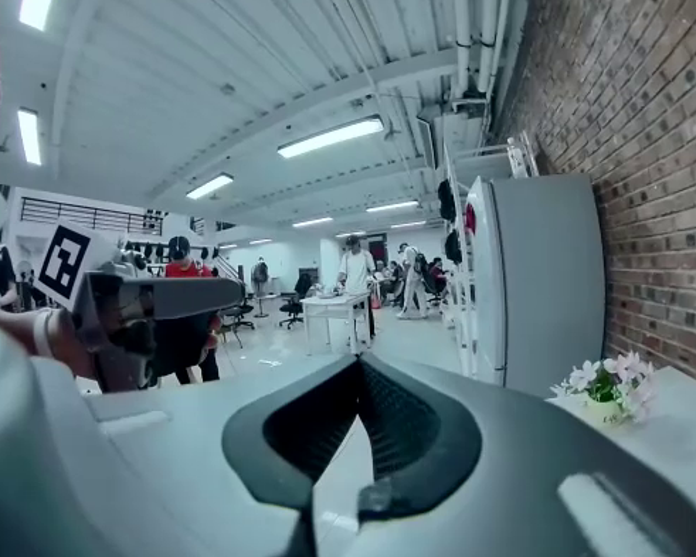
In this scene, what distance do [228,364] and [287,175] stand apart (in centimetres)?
307.1

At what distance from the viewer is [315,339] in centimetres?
347.0

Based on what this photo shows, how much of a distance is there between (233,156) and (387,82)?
92.46 inches

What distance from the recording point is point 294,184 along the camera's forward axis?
12.571 ft

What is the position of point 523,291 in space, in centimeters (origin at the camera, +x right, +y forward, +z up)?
(69.9, 70.6, -7.1)

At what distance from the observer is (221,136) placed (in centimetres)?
207.1

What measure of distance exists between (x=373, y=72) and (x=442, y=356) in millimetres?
2967

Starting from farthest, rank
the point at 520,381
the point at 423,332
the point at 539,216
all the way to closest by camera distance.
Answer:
1. the point at 423,332
2. the point at 520,381
3. the point at 539,216

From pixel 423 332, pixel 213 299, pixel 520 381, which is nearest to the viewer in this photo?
pixel 213 299

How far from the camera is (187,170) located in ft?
8.267

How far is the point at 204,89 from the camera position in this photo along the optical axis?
4.274ft

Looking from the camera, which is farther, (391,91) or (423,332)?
(423,332)

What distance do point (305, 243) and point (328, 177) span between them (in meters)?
1.539

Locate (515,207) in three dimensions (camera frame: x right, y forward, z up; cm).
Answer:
(67.7, 68.8, 27.0)

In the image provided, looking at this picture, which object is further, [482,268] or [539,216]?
[482,268]

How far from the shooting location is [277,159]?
110.65 inches

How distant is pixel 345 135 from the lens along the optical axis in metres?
1.786

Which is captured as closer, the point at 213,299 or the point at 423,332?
the point at 213,299

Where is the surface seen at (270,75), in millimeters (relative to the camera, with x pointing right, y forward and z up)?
(-710, 1306, 1717)

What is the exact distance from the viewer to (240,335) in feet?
12.916

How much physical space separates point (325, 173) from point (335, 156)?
584 millimetres

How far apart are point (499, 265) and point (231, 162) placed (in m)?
3.473

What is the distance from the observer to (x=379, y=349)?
2843mm
